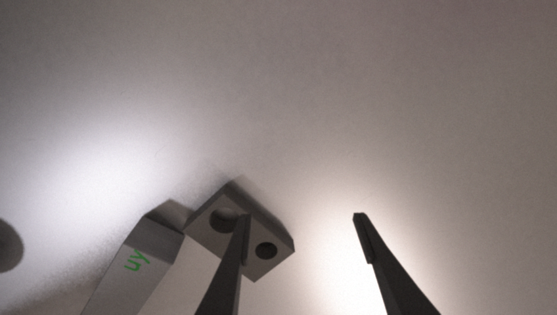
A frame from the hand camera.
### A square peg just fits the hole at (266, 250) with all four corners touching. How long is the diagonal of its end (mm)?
20

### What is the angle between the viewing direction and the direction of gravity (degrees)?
23

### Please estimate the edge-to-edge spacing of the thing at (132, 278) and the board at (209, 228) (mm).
15

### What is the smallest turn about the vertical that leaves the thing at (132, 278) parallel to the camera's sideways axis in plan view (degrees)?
55

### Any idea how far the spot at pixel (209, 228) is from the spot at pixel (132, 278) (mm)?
70

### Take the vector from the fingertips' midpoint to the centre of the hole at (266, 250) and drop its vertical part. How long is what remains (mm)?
100

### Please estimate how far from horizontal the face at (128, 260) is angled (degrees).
0

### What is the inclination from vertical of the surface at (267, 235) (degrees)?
89

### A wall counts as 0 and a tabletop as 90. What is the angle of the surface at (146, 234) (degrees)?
0

